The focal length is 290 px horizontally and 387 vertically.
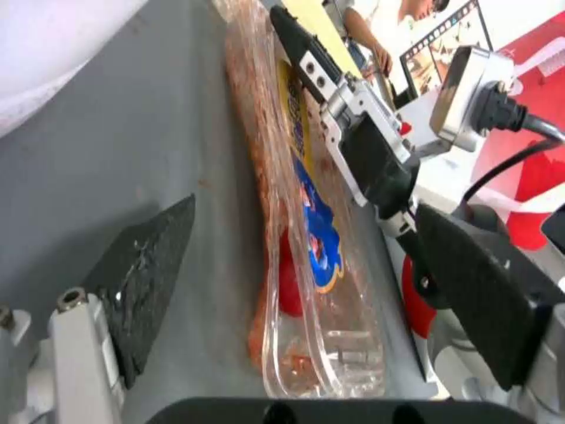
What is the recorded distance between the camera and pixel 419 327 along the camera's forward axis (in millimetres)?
342

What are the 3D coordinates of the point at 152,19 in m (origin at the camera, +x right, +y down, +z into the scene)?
(-0.077, -0.085, 0.166)

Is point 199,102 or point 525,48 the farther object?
point 525,48

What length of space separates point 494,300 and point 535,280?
11 millimetres

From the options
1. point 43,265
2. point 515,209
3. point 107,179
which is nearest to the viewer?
point 43,265

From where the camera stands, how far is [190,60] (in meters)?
0.18

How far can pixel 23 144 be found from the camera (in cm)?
9.7

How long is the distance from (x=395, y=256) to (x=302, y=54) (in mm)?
263

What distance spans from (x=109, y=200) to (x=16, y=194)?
2.9 centimetres

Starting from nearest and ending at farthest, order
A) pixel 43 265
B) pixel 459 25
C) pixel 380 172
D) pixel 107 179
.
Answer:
pixel 43 265 → pixel 107 179 → pixel 380 172 → pixel 459 25

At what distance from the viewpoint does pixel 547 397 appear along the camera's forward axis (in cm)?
6.9

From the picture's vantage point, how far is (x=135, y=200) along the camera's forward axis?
0.12 metres

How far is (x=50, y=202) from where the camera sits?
98 millimetres

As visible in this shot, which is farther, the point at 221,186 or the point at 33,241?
the point at 221,186

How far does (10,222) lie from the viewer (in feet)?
0.29

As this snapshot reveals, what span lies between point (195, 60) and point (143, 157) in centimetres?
7.8

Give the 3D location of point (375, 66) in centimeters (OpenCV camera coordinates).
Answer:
(55.4, -65.9, 172.6)

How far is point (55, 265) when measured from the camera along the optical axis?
93 mm

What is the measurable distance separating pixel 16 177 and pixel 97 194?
24mm

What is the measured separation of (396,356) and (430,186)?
6.84 inches

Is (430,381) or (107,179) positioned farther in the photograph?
(430,381)

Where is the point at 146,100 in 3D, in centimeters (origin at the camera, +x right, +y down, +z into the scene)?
(-7.0, -4.3, 14.5)

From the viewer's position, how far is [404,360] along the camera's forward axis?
12.23 inches
